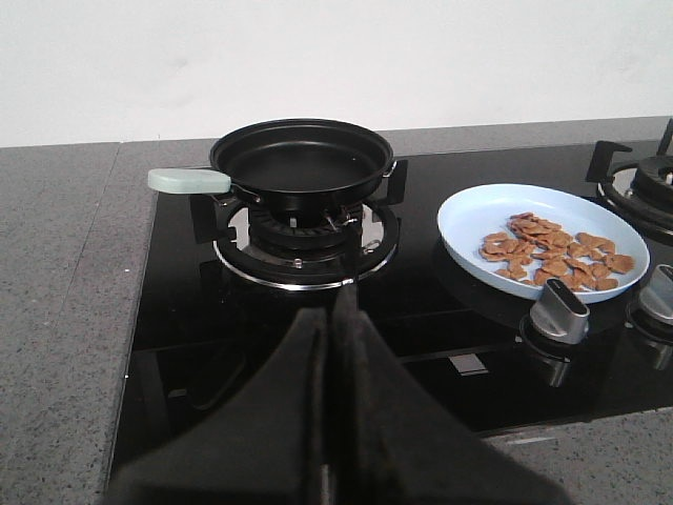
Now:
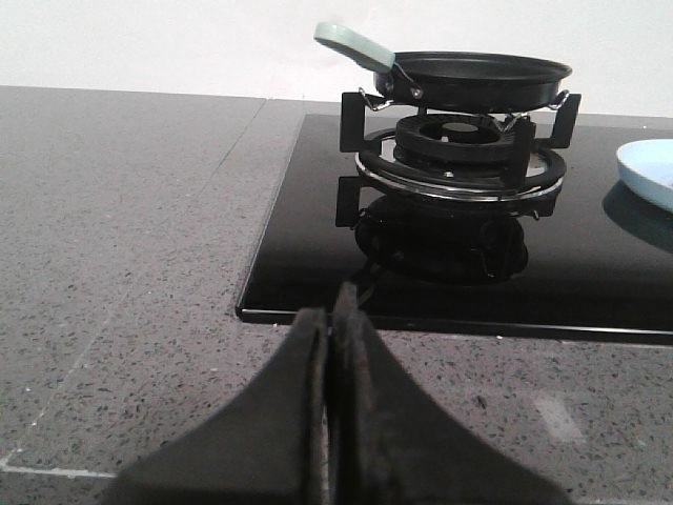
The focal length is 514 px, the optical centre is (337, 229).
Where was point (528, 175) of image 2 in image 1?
[366, 252]
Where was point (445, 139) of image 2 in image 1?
[293, 222]
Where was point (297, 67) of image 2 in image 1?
[147, 110]
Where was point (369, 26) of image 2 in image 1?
[216, 66]
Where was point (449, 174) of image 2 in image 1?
[298, 261]
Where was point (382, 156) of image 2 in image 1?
[237, 240]
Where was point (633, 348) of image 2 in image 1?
hidden
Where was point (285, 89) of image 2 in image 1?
[138, 132]
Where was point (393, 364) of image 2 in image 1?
on the gripper
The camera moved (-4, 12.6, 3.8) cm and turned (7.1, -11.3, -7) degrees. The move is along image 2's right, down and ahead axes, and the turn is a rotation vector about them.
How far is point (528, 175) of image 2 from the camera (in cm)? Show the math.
In image 1: (366, 252)
Lens distortion: small
Corrected for the turn = (366, 252) rotated by (-7.1, 11.3, 7) degrees = (464, 328)
Parallax in y = 328 − 175 = 153 px
Pixels from centre = 328 − 229 = 99 px
Depth = (focal length × move down − pixels from centre × move ahead) / parallax = (514 × 12.6 − 99 × 3.8) / 153 = (6476.4 − 376.2) / 153 = 6100.2 / 153 = 39.9 cm
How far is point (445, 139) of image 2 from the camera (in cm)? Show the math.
In image 1: (293, 222)
Lens distortion: small
Corrected for the turn = (293, 222) rotated by (-7.1, 11.3, 7) degrees = (392, 287)
Parallax in y = 287 − 139 = 148 px
Pixels from centre = 287 − 229 = 58 px
Depth = (focal length × move down − pixels from centre × move ahead) / parallax = (514 × 12.6 − 58 × 3.8) / 148 = (6476.4 − 220.4) / 148 = 6256 / 148 = 42.3 cm
